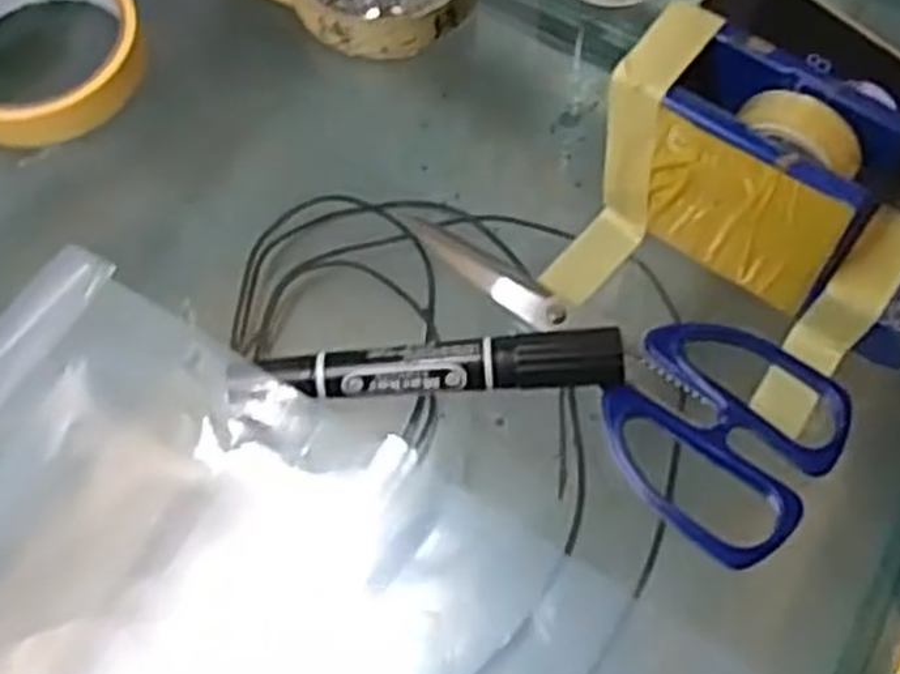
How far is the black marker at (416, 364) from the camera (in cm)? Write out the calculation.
Opposite edges: (256, 369), (624, 355)
True size across the view: about 13.2 cm
Size in pixels = sqrt((624 - 256)^2 + (369 - 355)^2) = 368 px
Focal length: about 1020 px
Distance from the camera = focal length * true size / size in pixels = 1020 * 13.2 / 368 = 36.6 cm
